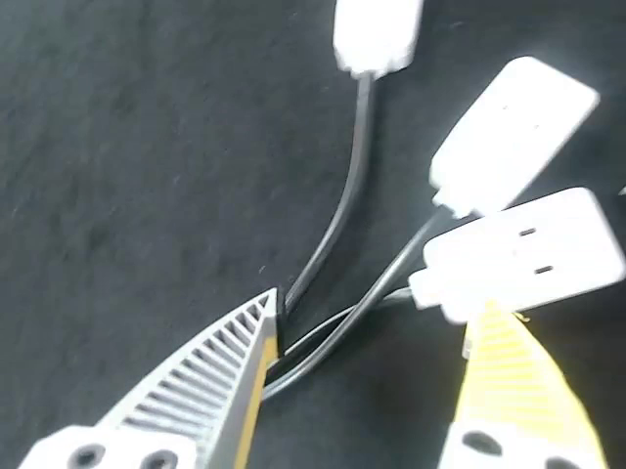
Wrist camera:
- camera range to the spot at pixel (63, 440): 0.07 m
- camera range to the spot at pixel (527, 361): 0.09 m
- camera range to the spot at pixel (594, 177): 0.16 m
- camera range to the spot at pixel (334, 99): 0.19 m
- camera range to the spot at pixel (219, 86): 0.20 m
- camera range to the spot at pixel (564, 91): 0.15 m
